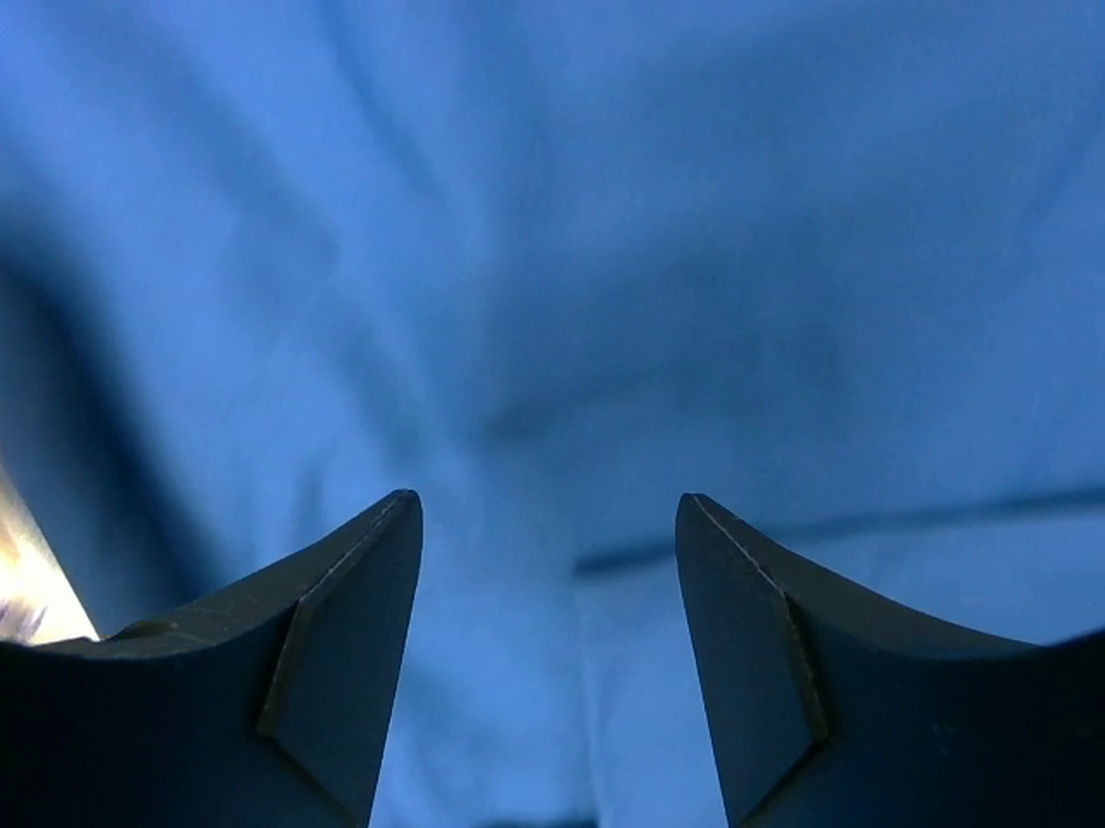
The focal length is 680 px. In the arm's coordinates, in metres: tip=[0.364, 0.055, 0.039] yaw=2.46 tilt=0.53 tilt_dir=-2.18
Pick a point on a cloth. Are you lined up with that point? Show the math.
Cloth: pixel (555, 268)
Going straight down, the gripper lands at: (542, 442)
Error right in the image ~ 0.003 m
Error up in the image ~ 0.046 m
Image right, in the arm's axes = (cos(yaw), sin(yaw)) = (cos(2.46), sin(2.46)) = (-0.777, 0.630)
Image up, in the arm's axes = (-sin(yaw), cos(yaw)) = (-0.630, -0.777)
Move = error right * image right + error up * image up = 0.003 * (-0.777, 0.630) + 0.046 * (-0.630, -0.777) = (-0.031, -0.034) m
Goal = tip + move = (0.364, 0.055) + (-0.031, -0.034) = (0.333, 0.021) m
Distance to move = sqrt((-0.031)**2 + (-0.034)**2) = 0.046 m
Lined up (within 0.02 m)? 0.046 >= 0.02, so no
